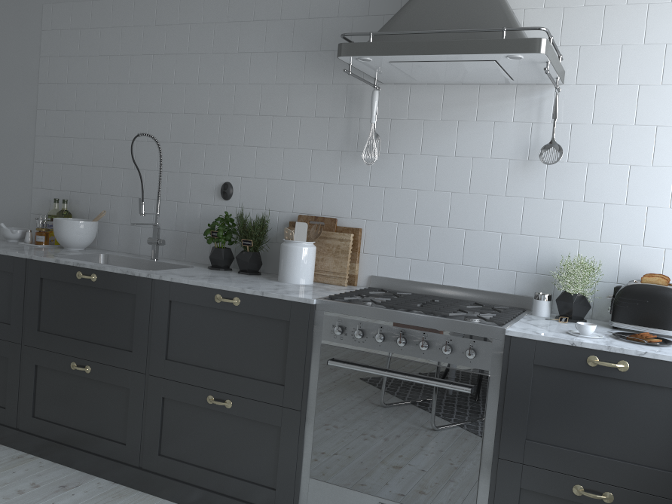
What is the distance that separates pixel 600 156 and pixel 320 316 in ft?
4.50

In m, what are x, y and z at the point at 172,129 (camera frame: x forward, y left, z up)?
(3.80, 0.94, 0.70)

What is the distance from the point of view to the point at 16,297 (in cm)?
350

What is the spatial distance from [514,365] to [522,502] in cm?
50

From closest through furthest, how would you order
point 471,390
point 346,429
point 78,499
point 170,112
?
1. point 471,390
2. point 346,429
3. point 78,499
4. point 170,112

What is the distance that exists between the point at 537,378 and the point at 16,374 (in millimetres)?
2654

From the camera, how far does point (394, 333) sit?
2.63m

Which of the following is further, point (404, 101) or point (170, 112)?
point (170, 112)

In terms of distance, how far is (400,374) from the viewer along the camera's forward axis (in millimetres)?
2584

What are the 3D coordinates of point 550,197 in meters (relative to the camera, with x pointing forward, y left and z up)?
(2.95, -0.94, 0.24)

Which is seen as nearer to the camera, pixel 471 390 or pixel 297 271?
pixel 471 390

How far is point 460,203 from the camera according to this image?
3114 mm

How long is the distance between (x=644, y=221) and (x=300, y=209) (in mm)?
1623

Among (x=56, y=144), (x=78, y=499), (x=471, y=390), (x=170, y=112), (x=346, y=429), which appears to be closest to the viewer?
(x=471, y=390)

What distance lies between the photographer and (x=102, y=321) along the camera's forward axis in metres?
3.27

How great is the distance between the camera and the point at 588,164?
2.88 m

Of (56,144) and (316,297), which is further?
(56,144)

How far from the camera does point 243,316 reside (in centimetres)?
292

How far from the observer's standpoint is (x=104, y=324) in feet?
10.7

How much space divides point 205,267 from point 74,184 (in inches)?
47.3

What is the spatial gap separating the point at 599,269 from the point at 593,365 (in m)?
0.69

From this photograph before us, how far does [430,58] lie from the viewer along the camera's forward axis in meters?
2.63

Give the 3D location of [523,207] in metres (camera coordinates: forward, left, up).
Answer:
(2.99, -0.84, 0.20)
